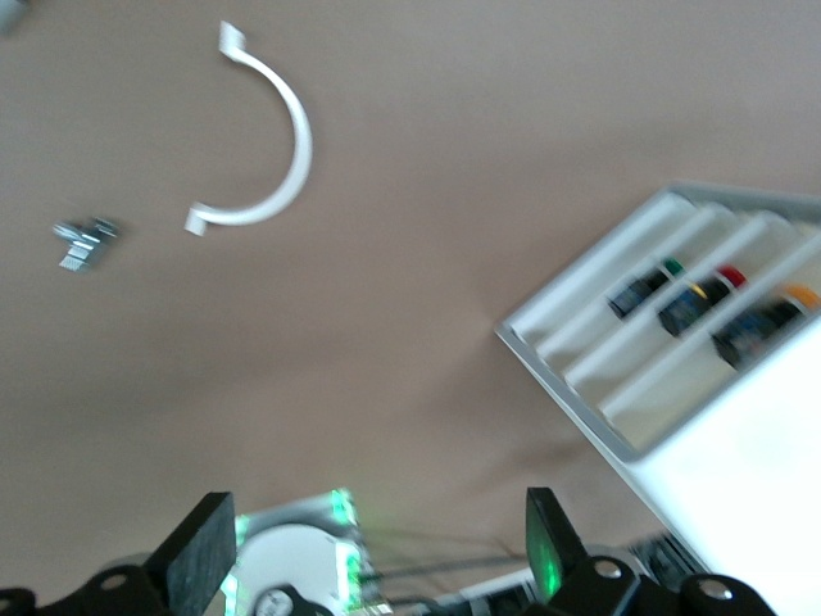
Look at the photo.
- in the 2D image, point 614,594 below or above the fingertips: below
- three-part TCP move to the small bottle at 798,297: 323 mm to the right; 55 mm up; 244 mm forward
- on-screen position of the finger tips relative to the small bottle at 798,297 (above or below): below
